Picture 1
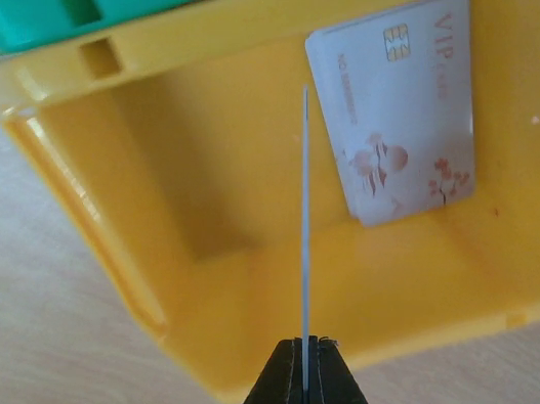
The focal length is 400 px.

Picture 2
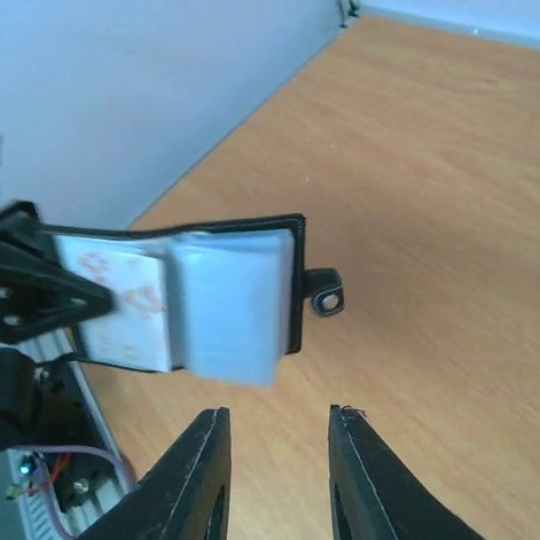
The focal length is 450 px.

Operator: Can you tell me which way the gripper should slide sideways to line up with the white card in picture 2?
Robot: left
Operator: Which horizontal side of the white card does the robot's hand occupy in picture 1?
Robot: left
